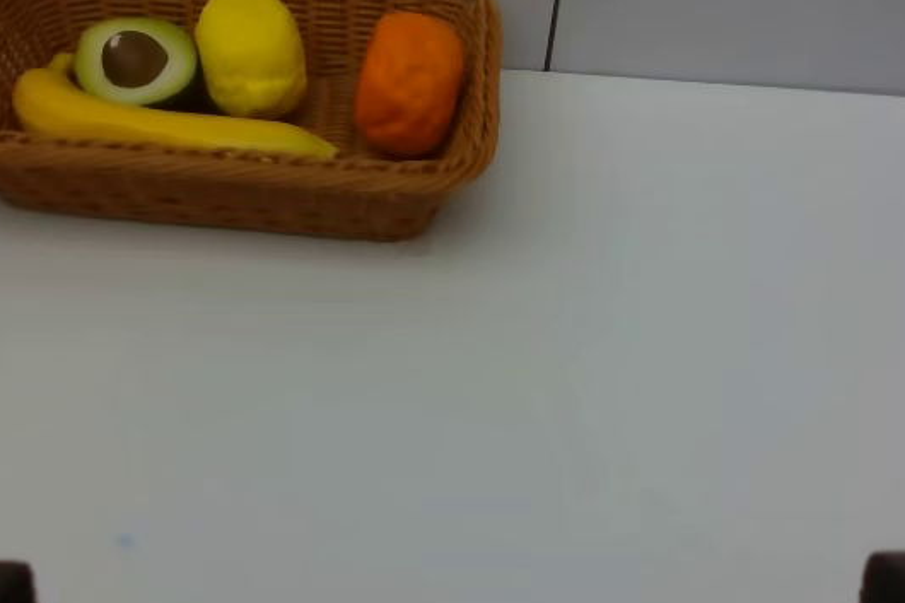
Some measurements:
1. how wide the halved avocado is?
Around 6.9 cm across.
2. Can you estimate how far the halved avocado at (135, 60) is from the lemon at (248, 35)?
I'd say 6.3 cm.
